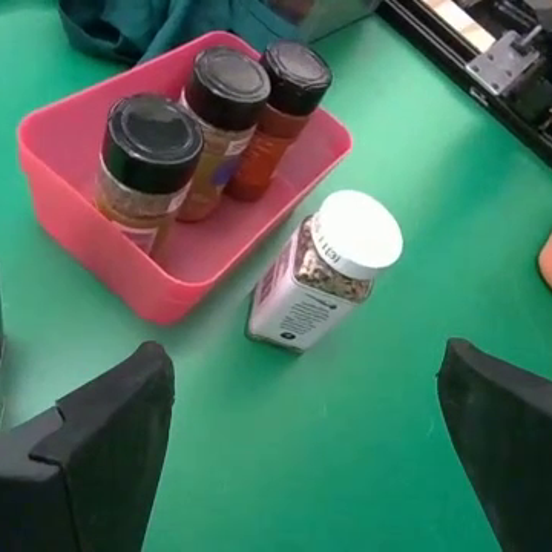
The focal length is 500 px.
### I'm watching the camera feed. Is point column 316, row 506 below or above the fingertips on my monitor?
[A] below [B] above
A

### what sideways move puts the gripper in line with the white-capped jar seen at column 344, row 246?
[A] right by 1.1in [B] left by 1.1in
A

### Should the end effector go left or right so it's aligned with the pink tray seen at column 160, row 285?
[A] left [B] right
A

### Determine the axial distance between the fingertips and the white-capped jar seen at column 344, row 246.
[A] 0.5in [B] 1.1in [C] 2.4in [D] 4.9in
D

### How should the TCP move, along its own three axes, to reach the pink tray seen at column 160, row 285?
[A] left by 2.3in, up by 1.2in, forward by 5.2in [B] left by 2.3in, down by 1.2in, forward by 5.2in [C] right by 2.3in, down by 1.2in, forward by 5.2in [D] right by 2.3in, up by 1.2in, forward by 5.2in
B

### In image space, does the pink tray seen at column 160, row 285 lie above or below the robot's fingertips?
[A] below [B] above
B

